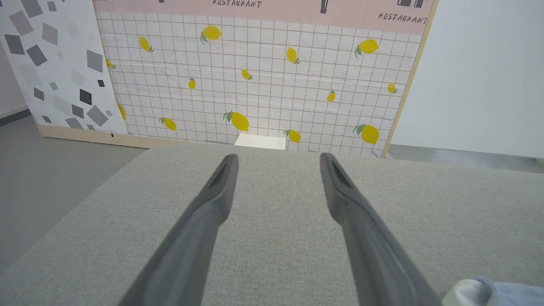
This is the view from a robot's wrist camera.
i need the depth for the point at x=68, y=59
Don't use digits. eighty-eight centimetres
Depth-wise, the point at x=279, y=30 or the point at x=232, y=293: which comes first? the point at x=232, y=293
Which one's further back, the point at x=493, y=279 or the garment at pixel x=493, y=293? the point at x=493, y=279
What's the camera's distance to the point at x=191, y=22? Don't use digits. seventy-eight centimetres
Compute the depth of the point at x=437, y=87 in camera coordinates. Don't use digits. ninety-eight centimetres
